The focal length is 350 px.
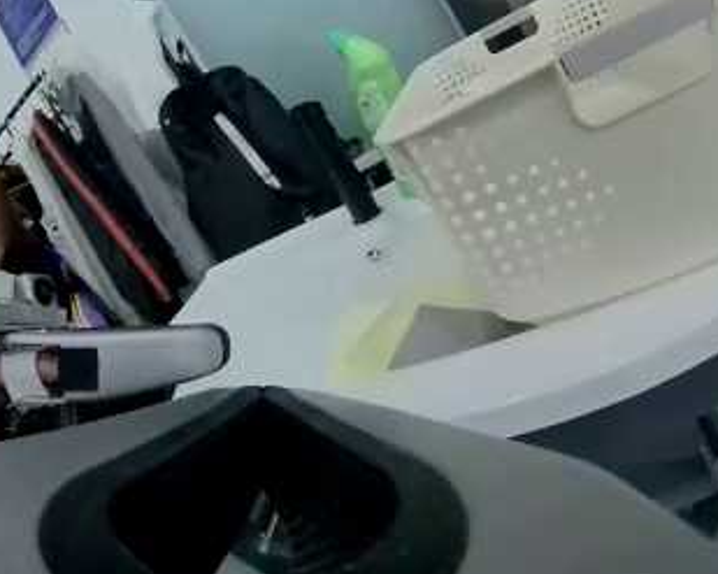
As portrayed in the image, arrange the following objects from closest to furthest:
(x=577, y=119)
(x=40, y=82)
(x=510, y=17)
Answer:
(x=577, y=119)
(x=510, y=17)
(x=40, y=82)

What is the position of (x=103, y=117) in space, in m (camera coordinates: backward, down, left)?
(-0.633, -0.399, 0.610)

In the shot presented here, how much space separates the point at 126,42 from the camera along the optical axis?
0.623 m

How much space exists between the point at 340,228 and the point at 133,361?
0.412 meters

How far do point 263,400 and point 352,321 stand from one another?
27.3 centimetres

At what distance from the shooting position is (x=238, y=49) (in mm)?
1061

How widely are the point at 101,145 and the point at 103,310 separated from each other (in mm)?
469

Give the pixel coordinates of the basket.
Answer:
(640,145)

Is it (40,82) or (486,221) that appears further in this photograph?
(40,82)

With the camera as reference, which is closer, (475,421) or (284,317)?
(475,421)

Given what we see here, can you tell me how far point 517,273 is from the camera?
0.203 m

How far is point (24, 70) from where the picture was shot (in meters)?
0.760

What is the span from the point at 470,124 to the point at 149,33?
0.917 metres

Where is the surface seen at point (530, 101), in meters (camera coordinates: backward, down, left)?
(-0.138, -0.075, -0.078)

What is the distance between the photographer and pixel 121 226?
0.763 m

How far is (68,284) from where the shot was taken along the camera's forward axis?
0.733 metres

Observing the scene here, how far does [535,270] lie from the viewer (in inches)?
7.84

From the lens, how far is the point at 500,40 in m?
0.386
